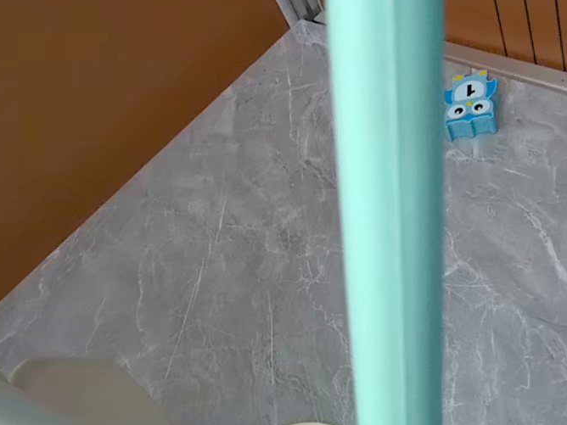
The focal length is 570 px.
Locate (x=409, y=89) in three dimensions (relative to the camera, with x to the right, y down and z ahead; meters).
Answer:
(0.012, -0.011, 0.053)

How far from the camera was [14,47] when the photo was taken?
0.683 meters

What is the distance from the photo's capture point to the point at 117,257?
657 millimetres

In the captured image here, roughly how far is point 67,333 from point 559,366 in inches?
18.46

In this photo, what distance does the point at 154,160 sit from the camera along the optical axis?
0.742 metres

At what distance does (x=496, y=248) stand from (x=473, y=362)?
0.093m

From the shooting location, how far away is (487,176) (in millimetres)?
480

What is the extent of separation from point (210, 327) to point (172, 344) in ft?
0.124

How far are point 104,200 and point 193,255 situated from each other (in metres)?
0.236

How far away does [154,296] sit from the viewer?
0.591 meters

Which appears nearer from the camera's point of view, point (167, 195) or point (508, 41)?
point (508, 41)

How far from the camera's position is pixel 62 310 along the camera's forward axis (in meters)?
0.642

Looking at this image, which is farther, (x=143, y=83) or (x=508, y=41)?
(x=143, y=83)

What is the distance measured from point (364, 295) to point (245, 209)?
545 mm

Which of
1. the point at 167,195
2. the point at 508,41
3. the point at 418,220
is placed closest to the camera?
the point at 418,220

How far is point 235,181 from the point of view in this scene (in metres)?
0.642

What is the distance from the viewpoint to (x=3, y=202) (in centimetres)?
72.6

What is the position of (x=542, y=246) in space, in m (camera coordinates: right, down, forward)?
(0.201, 0.024, 0.411)

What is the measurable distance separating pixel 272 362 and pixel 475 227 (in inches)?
7.69

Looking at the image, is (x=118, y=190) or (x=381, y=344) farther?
(x=118, y=190)

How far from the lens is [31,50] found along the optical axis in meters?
0.692

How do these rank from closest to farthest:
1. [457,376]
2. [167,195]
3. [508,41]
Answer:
[457,376] → [508,41] → [167,195]

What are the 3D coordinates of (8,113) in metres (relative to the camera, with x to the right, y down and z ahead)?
(-0.284, -0.098, 0.700)
